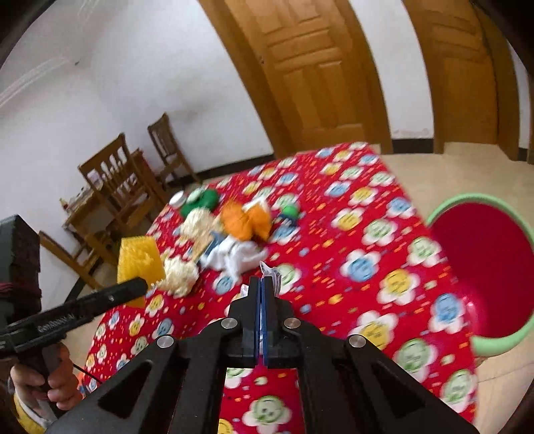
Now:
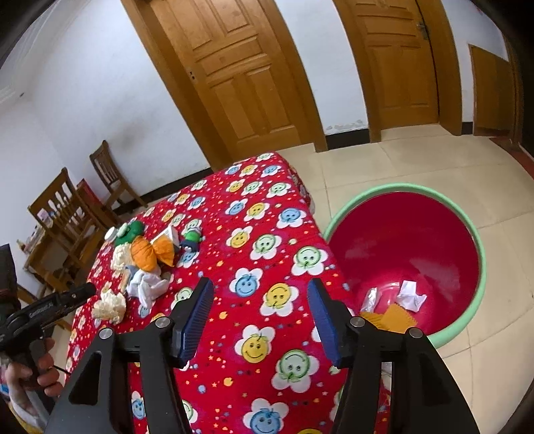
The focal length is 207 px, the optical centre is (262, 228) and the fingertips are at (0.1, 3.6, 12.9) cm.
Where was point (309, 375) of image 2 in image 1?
[426, 365]
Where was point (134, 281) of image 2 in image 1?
[221, 250]
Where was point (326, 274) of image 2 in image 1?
[438, 268]
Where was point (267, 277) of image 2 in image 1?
[384, 262]
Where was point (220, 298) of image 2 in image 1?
[333, 280]
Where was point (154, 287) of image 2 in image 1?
[247, 259]
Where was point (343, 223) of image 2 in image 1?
[435, 224]
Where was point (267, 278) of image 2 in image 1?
[384, 264]
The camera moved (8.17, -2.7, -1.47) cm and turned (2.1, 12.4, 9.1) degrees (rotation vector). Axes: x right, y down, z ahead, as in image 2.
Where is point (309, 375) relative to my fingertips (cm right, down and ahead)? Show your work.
Same point in image 1: (426, 365)
Lens distortion: too large to triangulate
Depth ~ 13.1 cm
Right of the camera ~ 3.7 cm
Down from the camera ~ 11.7 cm
From the fingertips = (right, down, depth) - fingertips = (3.7, 11.7, 13.1) - (0.1, 3.6, 12.9) = (3.6, 8.1, 0.2) cm
Would the fingertips close on that exact spot? no
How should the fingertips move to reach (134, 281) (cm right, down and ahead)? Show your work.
Same point in image 1: (221, 250)
Lens distortion: too large to triangulate
Depth ~ 23.1 cm
Right of the camera ~ -17.1 cm
Down from the camera ~ 7.1 cm
From the fingertips = (right, down, depth) - fingertips = (-17.1, 7.1, 23.1) - (0.1, 3.6, 12.9) = (-17.2, 3.5, 10.2) cm
Would the fingertips close on that exact spot? no
